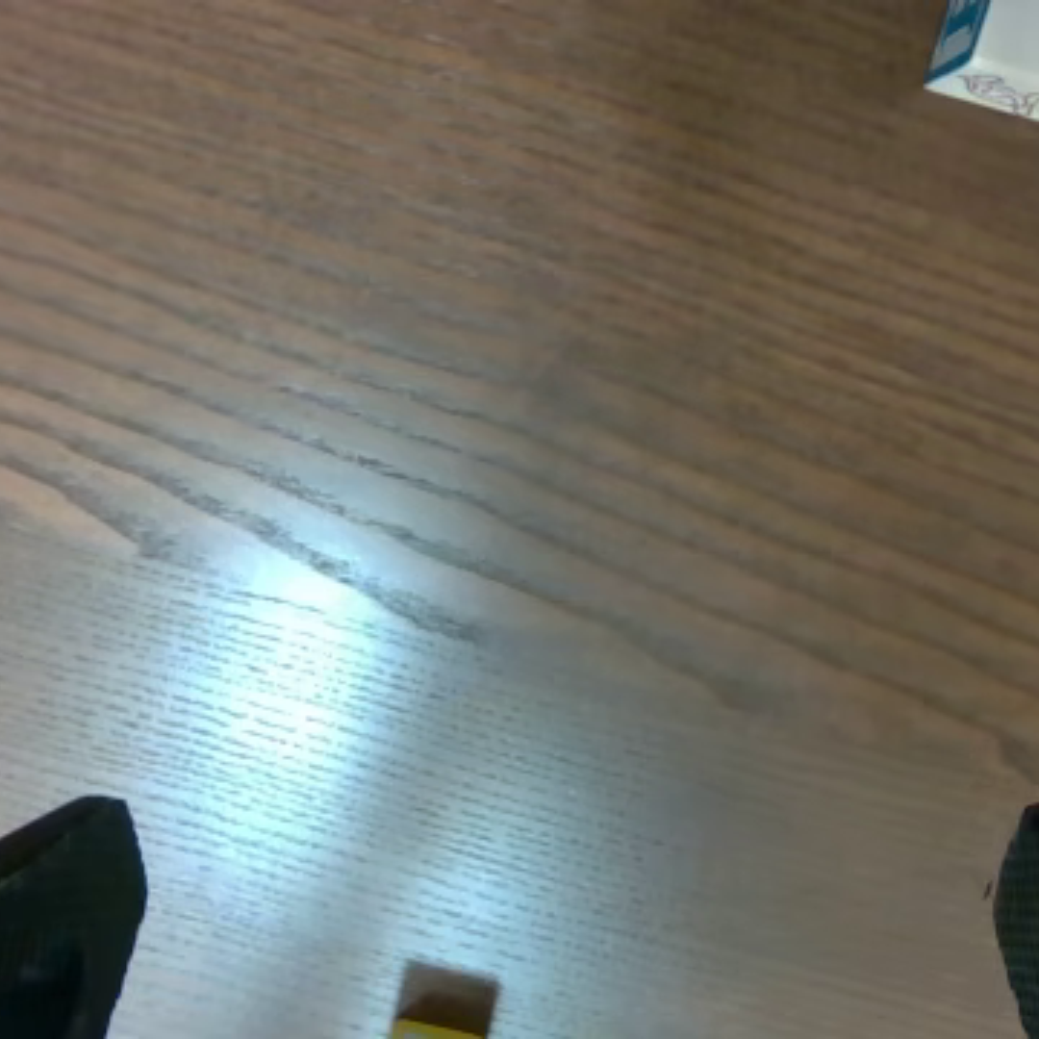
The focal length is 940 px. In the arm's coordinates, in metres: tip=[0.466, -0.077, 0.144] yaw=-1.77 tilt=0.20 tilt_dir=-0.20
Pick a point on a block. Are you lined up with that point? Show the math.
Block: pixel (1031, 56)
Where the gripper would land: (556, 503)
Offset right in the image ~ 0.093 m
Offset up in the image ~ 0.101 m
Image right, in the arm's axes = (cos(yaw), sin(yaw)) = (cos(-1.77), sin(-1.77)) = (-0.198, -0.980)
Image up, in the arm's axes = (-sin(yaw), cos(yaw)) = (0.980, -0.198)
Move = offset right * image right + offset up * image up = 0.093 * (-0.198, -0.980) + 0.101 * (0.980, -0.198) = (0.081, -0.111) m
New position = tip + move = (0.466, -0.077) + (0.081, -0.111) = (0.547, -0.188) m
Distance to move = sqrt(0.081**2 + (-0.111)**2) = 0.137 m
Lined up (within 0.02 m)? 0.137 >= 0.02, so no
